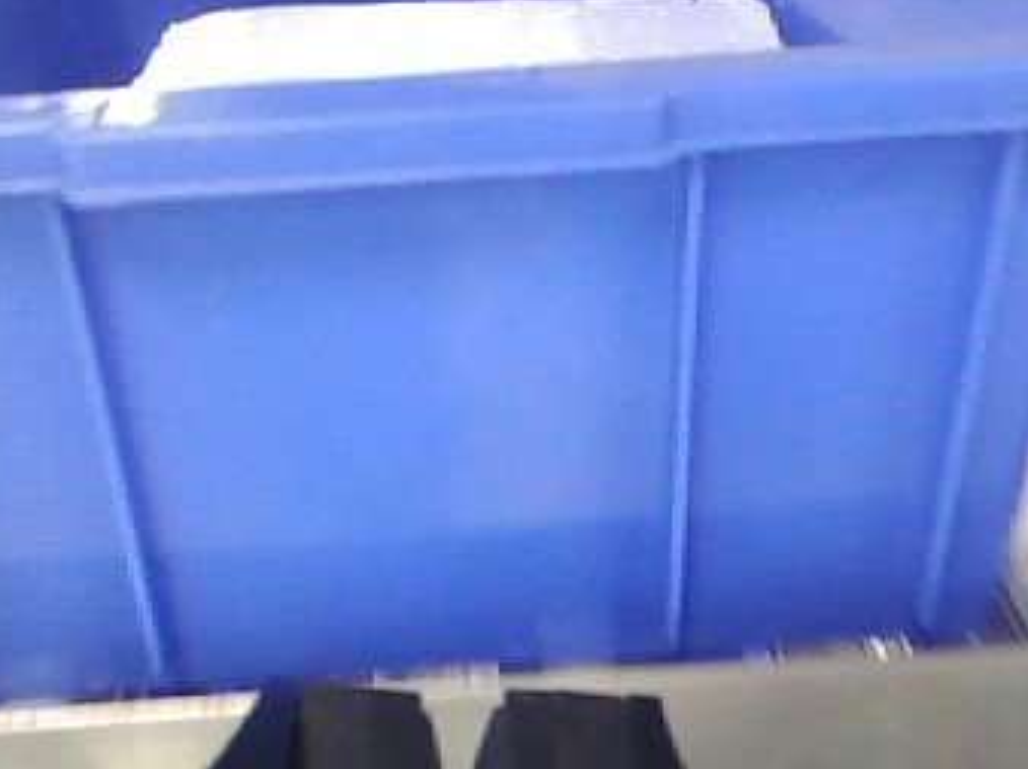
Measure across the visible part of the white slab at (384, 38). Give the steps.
Actual size ≈ 24.8 cm
Endpoints: (157, 54), (770, 12)
Size in pixels = √((770 − 157)² + (54 − 12)²) = 614 px
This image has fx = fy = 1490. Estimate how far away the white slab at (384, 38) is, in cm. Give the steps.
Depth = focal length × actual size ÷ size in pixels = 1490 × 24.8 ÷ 614 = 60.2 cm
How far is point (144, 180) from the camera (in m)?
0.311
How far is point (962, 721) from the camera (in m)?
0.383
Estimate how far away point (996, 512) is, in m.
0.391
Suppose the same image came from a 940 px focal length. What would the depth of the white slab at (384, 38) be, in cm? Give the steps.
Depth = focal length × actual size ÷ size in pixels = 940 × 24.8 ÷ 614 = 38.0 cm
